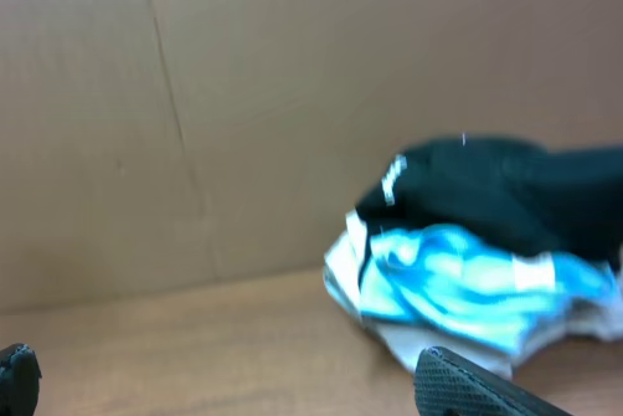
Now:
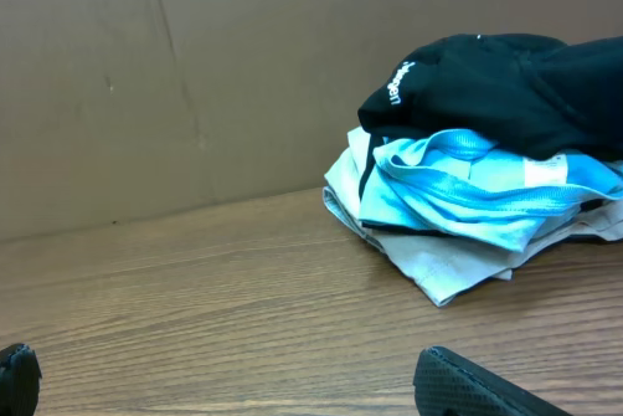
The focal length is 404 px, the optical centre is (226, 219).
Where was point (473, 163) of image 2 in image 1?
[465, 259]
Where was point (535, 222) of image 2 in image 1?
[528, 321]
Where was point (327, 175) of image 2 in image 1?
[326, 257]
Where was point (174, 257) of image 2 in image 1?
[176, 338]
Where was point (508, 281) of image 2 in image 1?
[508, 377]
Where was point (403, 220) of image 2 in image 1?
[401, 313]
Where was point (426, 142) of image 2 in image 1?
[419, 238]
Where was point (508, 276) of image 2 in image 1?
[508, 373]
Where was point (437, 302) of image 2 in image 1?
hidden
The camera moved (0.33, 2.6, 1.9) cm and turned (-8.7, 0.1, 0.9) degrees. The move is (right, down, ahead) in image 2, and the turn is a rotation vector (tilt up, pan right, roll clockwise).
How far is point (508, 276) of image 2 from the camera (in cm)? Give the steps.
Match in image 1: (508, 373)
Lens distortion: small
Corrected for the turn = (508, 373) rotated by (8.7, -0.1, -0.9) degrees = (497, 302)
Disparity in y = 302 - 276 = 26 px
Pixels from centre = 302 - 219 = 83 px
Depth = (focal length × move down - pixels from centre × move ahead) / disparity = (404 × 2.6 - 83 × 1.9) / 26 = (1050.4 - 157.7) / 26 = 892.7 / 26 = 34.3 cm
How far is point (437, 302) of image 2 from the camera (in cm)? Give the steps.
Match in image 1: hidden, so can't triangulate
Depth ≈ 34.3 cm
